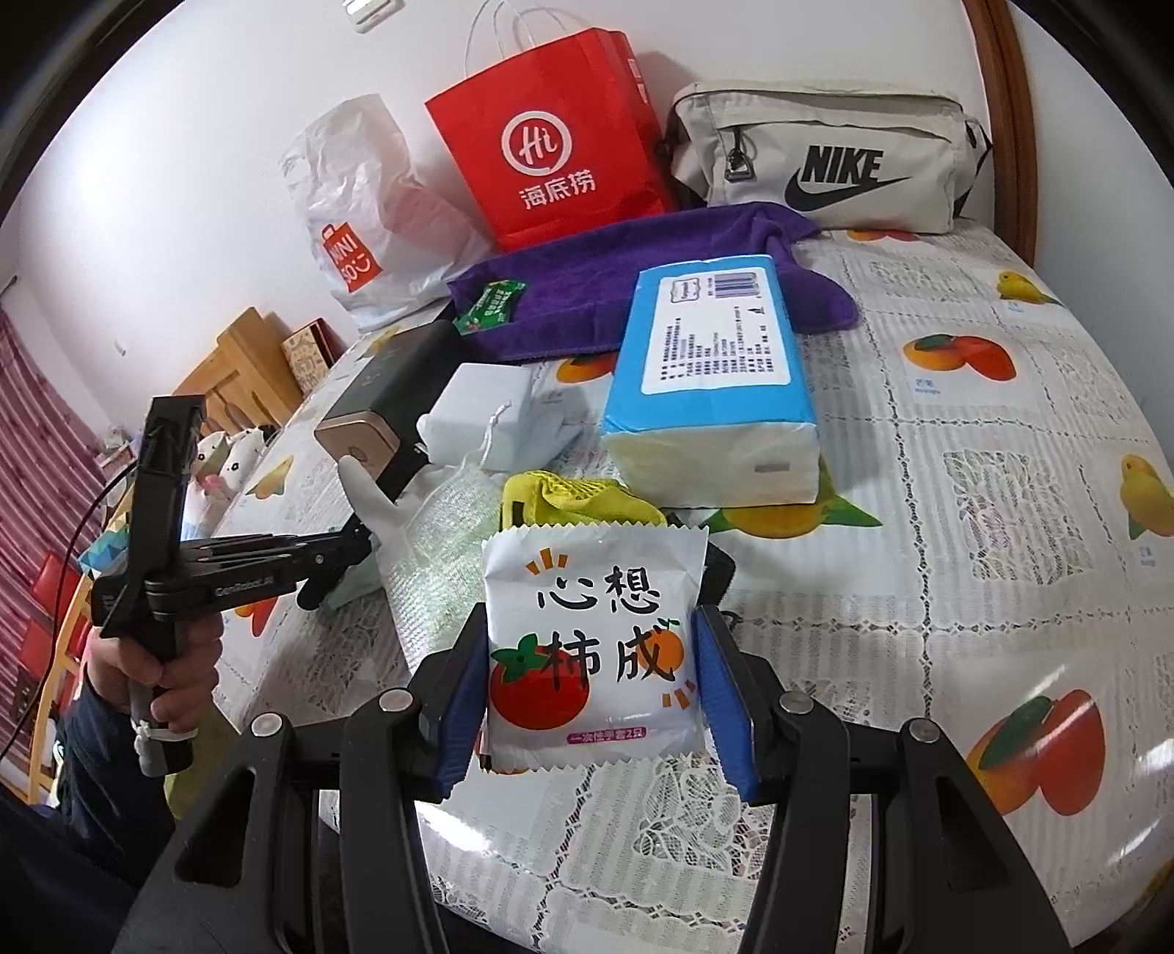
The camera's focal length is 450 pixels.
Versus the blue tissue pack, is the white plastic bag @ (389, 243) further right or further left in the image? left
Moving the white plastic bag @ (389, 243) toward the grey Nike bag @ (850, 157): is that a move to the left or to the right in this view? right
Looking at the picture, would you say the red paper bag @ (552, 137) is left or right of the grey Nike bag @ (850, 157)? left
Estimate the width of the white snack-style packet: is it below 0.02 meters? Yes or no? No.
